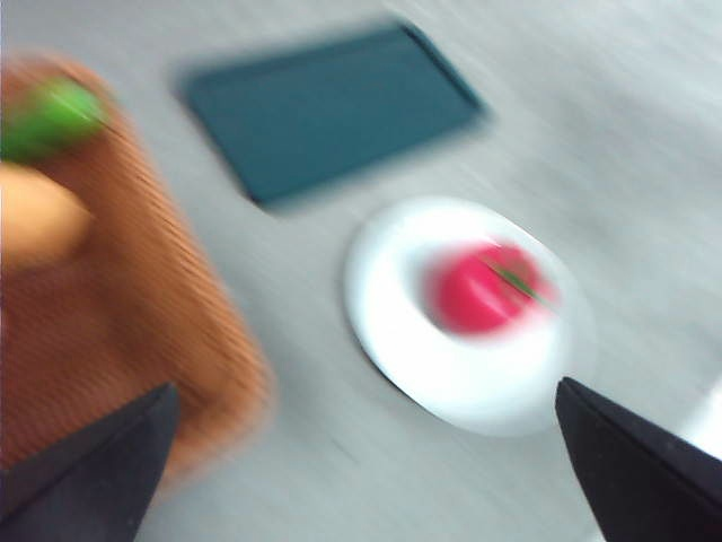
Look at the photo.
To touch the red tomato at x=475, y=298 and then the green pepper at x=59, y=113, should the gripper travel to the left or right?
Left
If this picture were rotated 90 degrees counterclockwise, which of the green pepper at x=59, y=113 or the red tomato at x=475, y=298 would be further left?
The green pepper
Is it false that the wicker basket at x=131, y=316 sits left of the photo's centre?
No
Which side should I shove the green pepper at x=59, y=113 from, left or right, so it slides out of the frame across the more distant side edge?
Left
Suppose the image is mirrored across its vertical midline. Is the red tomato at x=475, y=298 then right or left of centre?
Left
